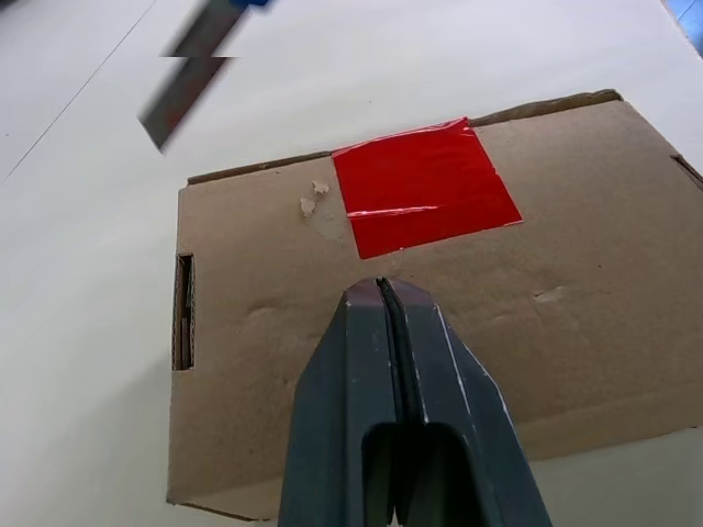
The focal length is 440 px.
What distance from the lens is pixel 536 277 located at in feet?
0.34

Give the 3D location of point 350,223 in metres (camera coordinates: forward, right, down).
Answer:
(0.122, 0.000, -0.012)

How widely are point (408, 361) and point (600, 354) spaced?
50 mm

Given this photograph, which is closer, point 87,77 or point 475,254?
point 475,254

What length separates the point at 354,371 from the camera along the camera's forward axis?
0.06 metres

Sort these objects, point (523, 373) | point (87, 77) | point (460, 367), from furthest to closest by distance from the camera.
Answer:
point (87, 77)
point (523, 373)
point (460, 367)

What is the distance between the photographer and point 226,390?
9.6 cm

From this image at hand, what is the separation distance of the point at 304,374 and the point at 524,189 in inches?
3.37

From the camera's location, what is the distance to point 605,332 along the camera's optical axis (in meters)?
0.09

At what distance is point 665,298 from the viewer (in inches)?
3.72

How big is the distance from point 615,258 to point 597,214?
14mm

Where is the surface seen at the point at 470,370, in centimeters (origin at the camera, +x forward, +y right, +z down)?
(6.4, 1.8, 1.6)

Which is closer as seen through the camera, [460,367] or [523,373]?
[460,367]

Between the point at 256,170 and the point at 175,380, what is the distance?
0.07 m

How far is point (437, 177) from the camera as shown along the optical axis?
12.7 cm

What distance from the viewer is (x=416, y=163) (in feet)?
0.43

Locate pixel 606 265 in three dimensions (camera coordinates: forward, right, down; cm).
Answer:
(10.2, 6.1, 0.0)

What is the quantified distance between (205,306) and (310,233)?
0.112 ft

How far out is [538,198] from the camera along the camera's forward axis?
0.12 m

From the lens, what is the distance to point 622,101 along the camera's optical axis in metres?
0.14

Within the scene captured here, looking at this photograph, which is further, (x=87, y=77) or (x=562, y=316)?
(x=87, y=77)

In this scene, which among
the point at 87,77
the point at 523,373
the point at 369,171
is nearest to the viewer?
the point at 523,373

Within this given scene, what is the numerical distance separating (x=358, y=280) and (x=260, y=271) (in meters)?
0.03
